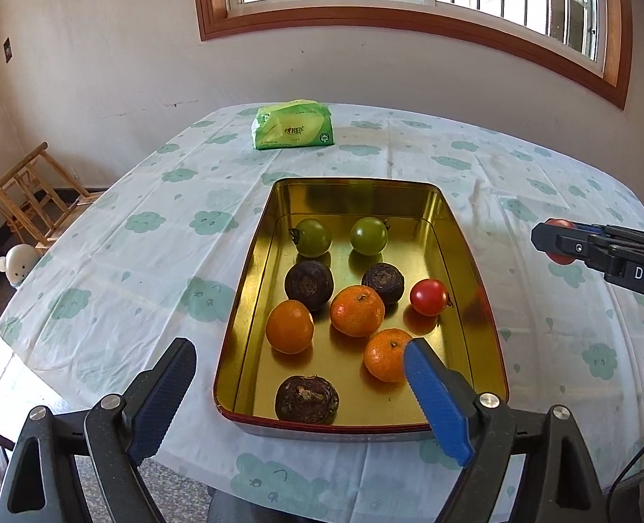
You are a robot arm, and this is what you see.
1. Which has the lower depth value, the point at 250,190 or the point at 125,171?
The point at 250,190.
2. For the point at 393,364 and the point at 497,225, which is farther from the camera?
The point at 497,225.
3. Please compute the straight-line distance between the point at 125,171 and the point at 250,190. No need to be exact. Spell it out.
One hundred thirty-seven centimetres.
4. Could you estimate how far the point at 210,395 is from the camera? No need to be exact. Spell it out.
Nineteen centimetres.
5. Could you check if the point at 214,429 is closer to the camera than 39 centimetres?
Yes.
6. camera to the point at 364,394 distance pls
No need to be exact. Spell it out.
Nineteen centimetres.
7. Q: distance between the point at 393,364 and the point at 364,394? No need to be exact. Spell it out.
Three centimetres.
